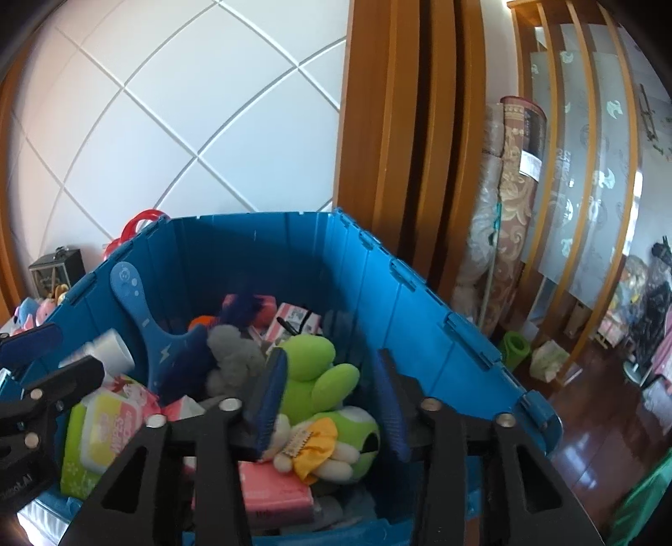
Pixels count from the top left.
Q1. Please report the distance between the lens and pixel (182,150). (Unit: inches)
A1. 22 in

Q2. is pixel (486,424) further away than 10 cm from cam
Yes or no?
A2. no

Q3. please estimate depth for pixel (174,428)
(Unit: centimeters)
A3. 6 cm

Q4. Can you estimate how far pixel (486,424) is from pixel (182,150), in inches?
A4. 32 in

